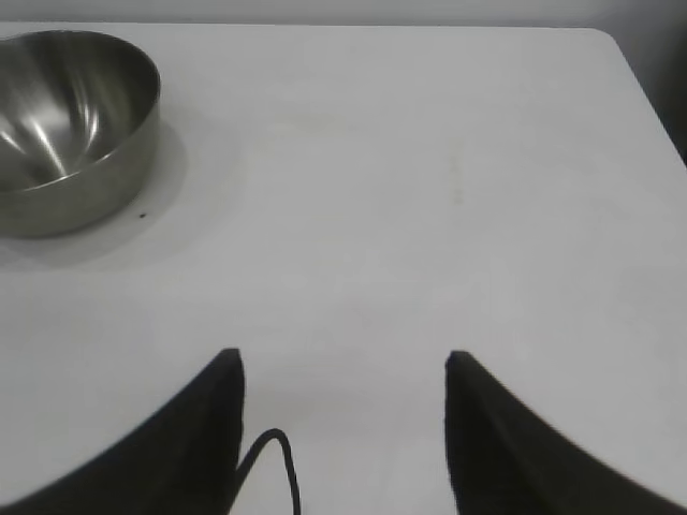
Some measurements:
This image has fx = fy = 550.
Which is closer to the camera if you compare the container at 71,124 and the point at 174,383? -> the point at 174,383
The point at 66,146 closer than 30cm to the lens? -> nope
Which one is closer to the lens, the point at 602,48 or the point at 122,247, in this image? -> the point at 122,247
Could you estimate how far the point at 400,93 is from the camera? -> ~54.0cm
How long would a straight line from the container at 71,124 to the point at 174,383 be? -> ~25.9cm
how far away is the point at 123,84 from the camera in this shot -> ~44.9cm
